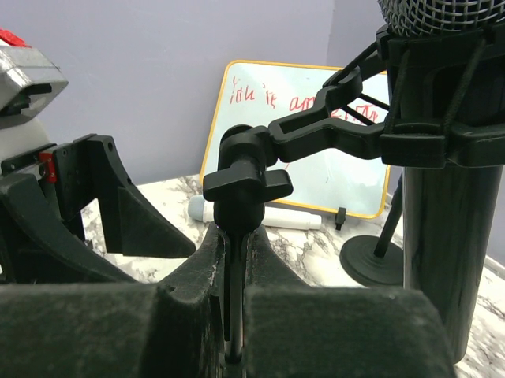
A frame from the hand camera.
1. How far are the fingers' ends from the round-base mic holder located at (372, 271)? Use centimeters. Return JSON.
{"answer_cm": 37.0}
